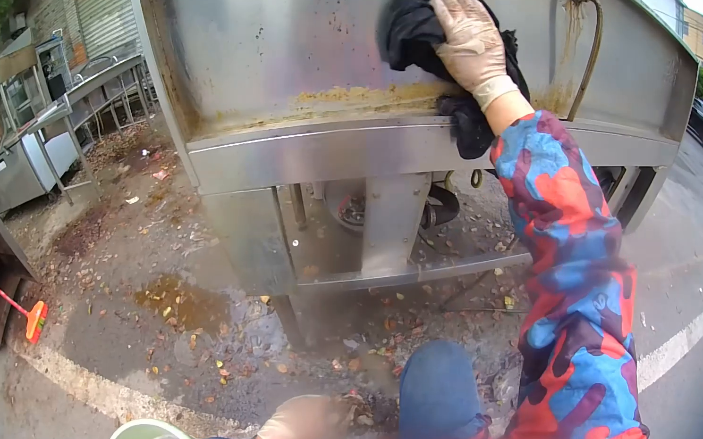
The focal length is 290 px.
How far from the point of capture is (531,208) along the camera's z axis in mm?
268

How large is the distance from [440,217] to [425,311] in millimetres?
523

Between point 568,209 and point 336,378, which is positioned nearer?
point 568,209

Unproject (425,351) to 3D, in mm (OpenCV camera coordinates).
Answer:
(156, 271, 537)

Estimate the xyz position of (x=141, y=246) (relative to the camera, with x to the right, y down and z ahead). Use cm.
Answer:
(-114.5, 15.4, 127.5)

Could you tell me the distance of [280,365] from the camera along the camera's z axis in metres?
0.872

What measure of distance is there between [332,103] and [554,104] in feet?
1.328

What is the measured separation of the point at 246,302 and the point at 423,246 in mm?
785

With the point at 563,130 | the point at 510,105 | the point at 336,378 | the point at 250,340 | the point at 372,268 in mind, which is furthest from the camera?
the point at 250,340

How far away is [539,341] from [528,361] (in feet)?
0.096

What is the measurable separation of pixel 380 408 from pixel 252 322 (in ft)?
1.839

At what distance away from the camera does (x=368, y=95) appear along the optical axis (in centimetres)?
38.1

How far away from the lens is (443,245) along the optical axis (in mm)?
1270

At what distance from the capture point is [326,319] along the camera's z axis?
1.007 metres

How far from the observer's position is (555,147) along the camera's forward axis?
0.825 feet

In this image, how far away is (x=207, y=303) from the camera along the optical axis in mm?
1044

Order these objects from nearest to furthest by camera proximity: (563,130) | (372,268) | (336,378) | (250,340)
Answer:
(563,130) < (372,268) < (336,378) < (250,340)

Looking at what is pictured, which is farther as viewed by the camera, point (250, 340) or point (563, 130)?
point (250, 340)

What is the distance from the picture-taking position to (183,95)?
338 millimetres

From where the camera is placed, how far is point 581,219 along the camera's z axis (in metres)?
0.219

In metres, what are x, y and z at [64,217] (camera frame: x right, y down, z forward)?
(-2.332, -0.009, 1.469)

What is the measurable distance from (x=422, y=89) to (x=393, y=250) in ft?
1.057

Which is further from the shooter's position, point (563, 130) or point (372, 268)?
point (372, 268)
